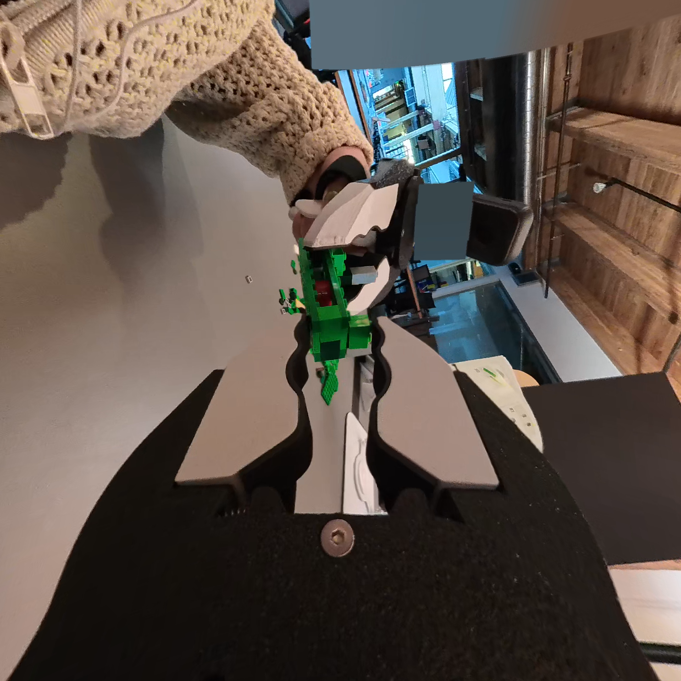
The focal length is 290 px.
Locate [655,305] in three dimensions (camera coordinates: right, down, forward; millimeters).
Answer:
(3176, -352, 2880)

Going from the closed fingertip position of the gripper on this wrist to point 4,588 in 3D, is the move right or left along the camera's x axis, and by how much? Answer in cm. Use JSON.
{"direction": "left", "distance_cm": 15.3}

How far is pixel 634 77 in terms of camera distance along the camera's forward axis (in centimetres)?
291.5

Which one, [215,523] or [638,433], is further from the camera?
[638,433]

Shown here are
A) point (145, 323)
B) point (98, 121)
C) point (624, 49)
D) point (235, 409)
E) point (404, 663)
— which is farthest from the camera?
point (624, 49)

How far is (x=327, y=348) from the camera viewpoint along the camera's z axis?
13.6 cm

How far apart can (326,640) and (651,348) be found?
5.325 m

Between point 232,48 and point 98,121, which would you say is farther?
point 232,48

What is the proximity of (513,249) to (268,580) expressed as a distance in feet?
0.799

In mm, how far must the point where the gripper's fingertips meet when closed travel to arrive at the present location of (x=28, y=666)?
125

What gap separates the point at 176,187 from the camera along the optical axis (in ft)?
0.948

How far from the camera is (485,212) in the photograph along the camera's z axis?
0.214 metres

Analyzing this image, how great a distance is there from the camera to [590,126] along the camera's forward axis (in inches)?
130.16

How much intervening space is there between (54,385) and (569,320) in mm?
5743

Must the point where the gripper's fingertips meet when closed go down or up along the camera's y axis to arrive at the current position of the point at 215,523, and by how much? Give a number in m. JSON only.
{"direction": "down", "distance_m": 0.043}

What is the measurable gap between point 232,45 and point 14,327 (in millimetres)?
221

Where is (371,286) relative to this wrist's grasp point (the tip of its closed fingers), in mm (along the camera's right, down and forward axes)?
(23, -30, 64)

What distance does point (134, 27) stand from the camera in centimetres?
12.5

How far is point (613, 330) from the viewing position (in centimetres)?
406.5

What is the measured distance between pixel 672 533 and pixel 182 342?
2.465 ft

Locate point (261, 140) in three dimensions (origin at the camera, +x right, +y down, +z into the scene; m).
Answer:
(-0.074, -0.185, 0.265)

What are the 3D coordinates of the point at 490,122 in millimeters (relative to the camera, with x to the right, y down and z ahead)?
(2274, -3307, 4336)

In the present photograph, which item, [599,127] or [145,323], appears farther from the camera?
[599,127]

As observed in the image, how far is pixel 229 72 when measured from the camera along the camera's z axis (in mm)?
228

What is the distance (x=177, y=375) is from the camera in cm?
24.0

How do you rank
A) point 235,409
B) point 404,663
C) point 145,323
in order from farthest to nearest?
point 145,323 > point 235,409 > point 404,663

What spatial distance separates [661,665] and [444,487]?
4.079 meters
